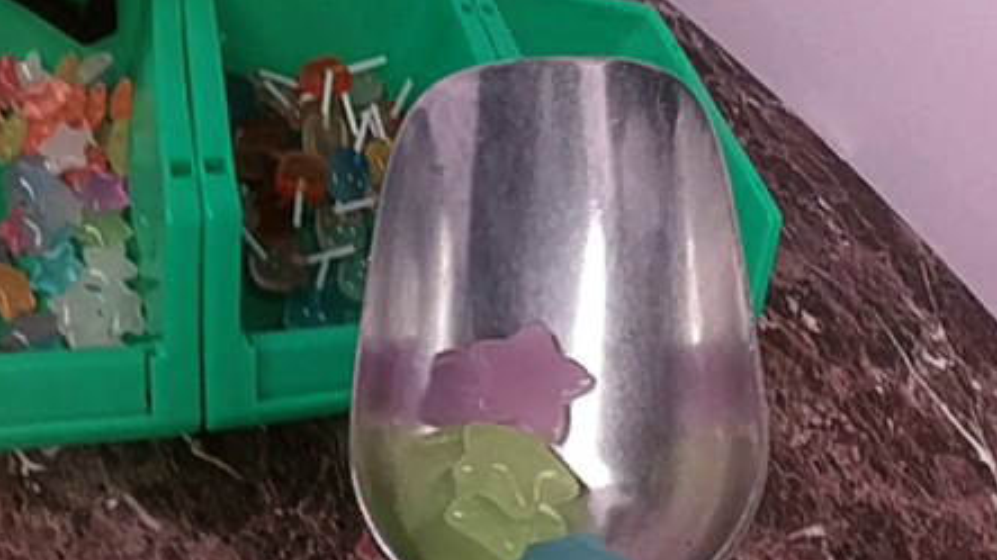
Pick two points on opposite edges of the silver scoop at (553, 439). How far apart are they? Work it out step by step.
Actual size ≈ 5.6 cm
Edges: (352, 439), (766, 439)
Size in the image = 766 - 352 = 414 px
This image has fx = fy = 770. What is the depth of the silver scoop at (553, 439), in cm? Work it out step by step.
Depth = focal length × actual size / size in the image = 770 × 5.6 / 414 = 10.4 cm
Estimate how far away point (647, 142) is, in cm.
12.1
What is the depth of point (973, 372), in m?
0.461
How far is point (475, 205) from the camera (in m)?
0.114
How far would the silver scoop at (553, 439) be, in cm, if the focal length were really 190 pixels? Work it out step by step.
Depth = focal length × actual size / size in the image = 190 × 5.6 / 414 = 2.6 cm
